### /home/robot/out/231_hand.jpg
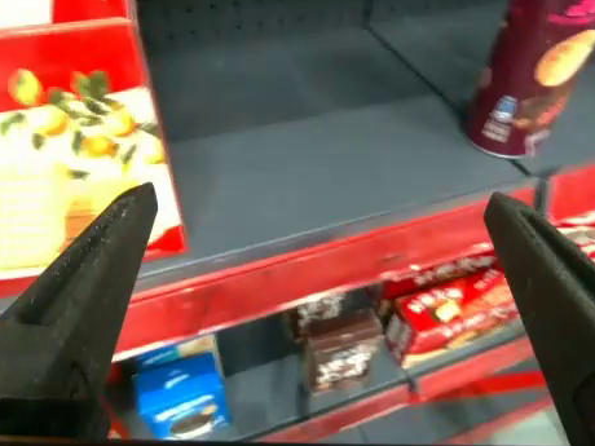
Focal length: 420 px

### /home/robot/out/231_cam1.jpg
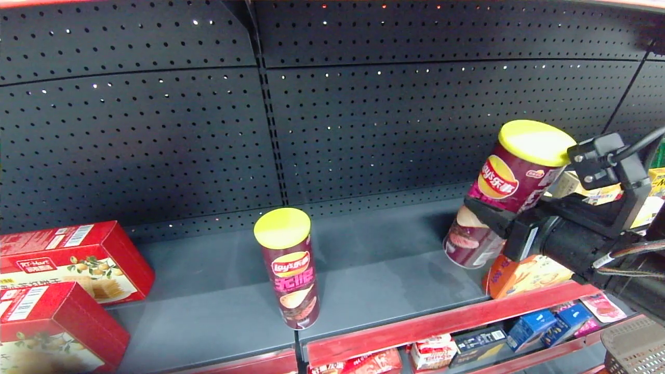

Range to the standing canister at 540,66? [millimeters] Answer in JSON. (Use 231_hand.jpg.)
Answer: {"result_mm": 313}
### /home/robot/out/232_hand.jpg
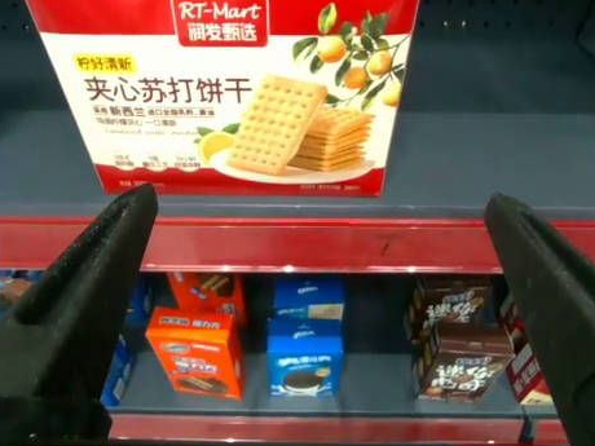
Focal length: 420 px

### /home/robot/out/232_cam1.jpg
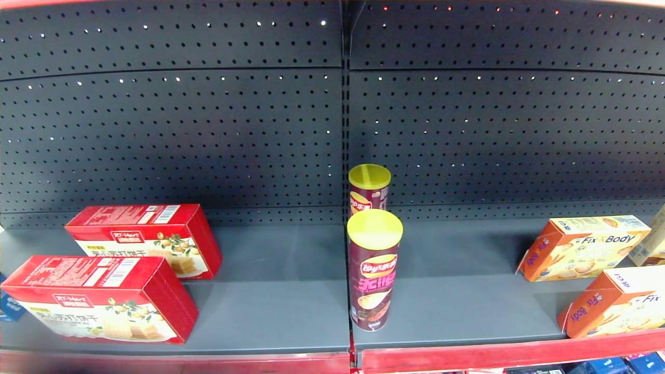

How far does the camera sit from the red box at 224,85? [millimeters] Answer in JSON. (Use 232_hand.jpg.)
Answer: {"result_mm": 273}
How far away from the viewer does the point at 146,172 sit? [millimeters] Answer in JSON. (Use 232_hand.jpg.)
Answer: {"result_mm": 327}
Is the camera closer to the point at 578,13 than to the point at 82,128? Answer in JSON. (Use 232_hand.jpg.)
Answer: {"result": false}
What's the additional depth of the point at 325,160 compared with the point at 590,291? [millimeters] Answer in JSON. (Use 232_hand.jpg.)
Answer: {"result_mm": 224}
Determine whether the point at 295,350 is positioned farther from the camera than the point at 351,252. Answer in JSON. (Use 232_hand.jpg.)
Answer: {"result": true}
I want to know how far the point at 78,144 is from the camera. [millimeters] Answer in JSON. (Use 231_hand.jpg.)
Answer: {"result_mm": 208}
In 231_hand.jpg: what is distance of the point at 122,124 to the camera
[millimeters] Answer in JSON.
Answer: {"result_mm": 208}
